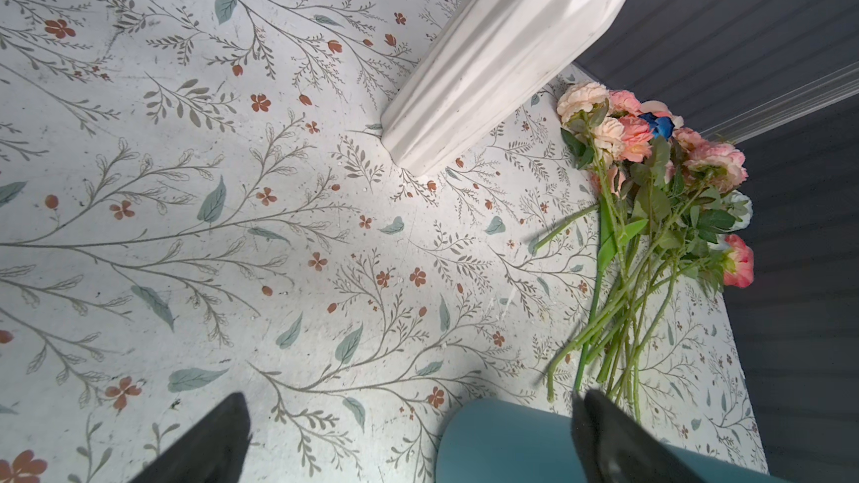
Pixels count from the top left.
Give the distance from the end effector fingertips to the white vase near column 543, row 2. 202 millimetres.
